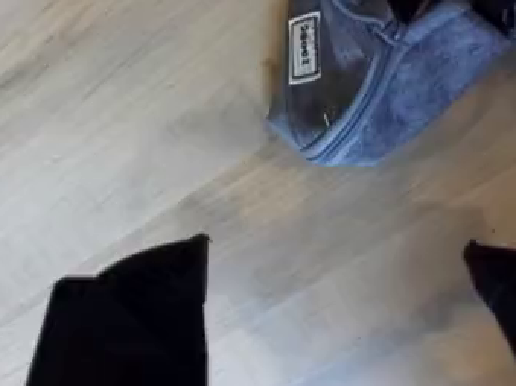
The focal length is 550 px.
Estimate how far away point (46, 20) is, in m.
0.367
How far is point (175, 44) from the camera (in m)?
0.358
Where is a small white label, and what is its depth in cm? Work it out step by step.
Position in the image: (303, 49)
Opposite edges: (304, 14), (304, 82)
Apparent span = 82 - 14 = 68 px
Physical span ≈ 3.7 cm
Depth = focal length * physical span / apparent span = 550 * 3.7 / 68 = 29.9 cm
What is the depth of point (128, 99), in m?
0.365
